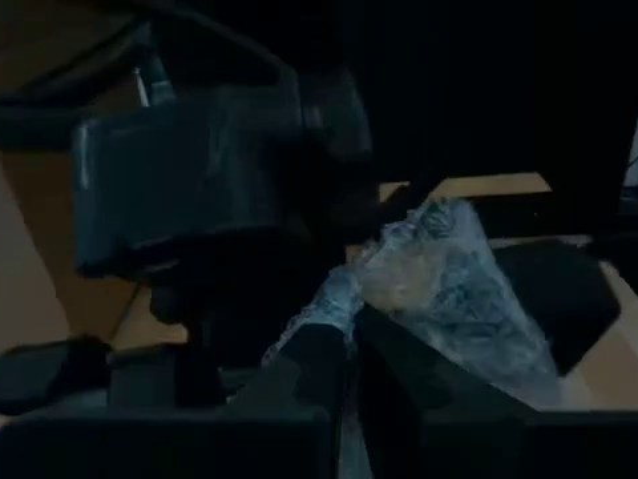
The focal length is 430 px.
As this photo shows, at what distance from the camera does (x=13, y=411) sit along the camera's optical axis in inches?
4.99

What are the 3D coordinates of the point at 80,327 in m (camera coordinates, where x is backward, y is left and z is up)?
(-0.368, 0.210, -0.078)

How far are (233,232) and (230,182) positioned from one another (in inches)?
0.42

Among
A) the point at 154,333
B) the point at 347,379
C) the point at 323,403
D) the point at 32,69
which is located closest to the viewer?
the point at 323,403

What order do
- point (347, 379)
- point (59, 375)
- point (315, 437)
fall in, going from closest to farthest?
point (315, 437) → point (347, 379) → point (59, 375)

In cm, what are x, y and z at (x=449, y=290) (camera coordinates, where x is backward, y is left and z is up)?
(-11.0, -3.3, -1.3)

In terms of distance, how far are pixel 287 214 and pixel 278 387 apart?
0.05 m

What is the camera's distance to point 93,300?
0.39m

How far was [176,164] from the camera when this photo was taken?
95 millimetres

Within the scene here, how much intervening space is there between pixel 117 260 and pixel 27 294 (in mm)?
304

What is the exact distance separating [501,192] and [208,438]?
625 mm

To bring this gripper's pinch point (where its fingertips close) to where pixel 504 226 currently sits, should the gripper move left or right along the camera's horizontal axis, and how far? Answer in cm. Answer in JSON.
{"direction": "right", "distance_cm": 20.8}

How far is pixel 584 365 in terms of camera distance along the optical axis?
32.7 centimetres

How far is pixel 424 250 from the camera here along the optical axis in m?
0.12

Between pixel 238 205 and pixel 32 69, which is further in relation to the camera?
pixel 32 69

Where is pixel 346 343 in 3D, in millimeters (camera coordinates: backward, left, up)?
(-85, -5, -21)

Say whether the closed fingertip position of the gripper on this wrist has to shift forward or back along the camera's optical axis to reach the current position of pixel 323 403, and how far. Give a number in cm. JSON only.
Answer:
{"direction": "back", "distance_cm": 5.2}

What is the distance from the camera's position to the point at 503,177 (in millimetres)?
636

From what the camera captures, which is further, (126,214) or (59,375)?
(59,375)

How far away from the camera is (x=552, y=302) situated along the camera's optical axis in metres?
0.11

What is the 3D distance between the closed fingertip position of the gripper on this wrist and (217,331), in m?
0.05

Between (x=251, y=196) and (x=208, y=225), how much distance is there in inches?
0.45

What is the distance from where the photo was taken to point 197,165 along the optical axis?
9.5 cm

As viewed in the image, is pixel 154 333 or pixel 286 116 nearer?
pixel 286 116

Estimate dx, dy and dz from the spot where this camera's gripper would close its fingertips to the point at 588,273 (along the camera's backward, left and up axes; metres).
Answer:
(-0.003, -0.063, 0.011)

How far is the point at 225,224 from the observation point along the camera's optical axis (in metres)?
0.09

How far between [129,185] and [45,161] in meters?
0.28
